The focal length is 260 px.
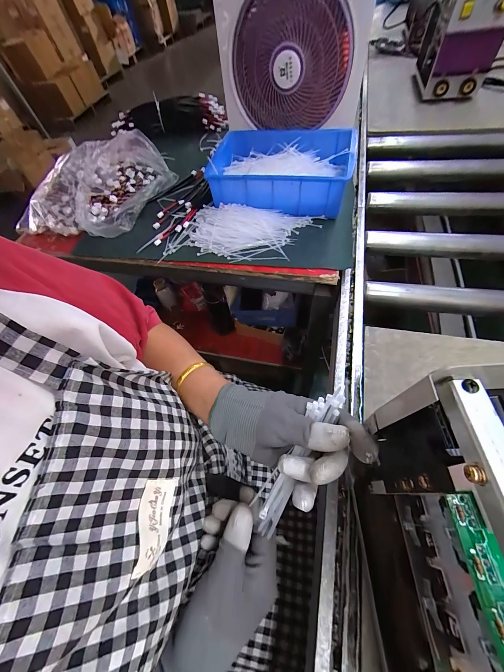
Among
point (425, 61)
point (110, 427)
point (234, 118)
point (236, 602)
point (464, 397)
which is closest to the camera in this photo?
point (464, 397)

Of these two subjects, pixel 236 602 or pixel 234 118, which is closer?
pixel 236 602

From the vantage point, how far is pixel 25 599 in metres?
0.146

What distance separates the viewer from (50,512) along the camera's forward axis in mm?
171

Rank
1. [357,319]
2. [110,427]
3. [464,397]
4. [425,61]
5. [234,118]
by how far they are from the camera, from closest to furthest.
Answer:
1. [464,397]
2. [110,427]
3. [357,319]
4. [234,118]
5. [425,61]

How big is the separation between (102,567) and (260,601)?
14.6 centimetres

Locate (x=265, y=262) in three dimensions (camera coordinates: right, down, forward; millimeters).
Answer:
(26, -144, 507)

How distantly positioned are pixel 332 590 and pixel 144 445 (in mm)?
255

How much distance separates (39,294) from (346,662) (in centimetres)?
42.0

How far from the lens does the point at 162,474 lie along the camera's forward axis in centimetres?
22.9

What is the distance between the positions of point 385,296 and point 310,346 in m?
0.345

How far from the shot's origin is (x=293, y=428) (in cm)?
23.4

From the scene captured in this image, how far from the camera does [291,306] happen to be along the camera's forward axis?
2.662 feet

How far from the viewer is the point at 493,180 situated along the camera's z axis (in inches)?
26.53

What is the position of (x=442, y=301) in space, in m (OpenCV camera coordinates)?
(0.349, -0.064, 0.475)

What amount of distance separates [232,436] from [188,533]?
0.102m

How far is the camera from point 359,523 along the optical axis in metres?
0.295

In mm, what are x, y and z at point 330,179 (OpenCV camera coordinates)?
(143, -284, 471)

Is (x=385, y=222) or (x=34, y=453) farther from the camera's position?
(x=385, y=222)

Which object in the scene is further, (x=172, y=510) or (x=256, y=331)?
(x=256, y=331)

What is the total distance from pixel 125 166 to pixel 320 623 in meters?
0.984

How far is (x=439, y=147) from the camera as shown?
74.7 cm

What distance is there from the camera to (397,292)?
0.486 m
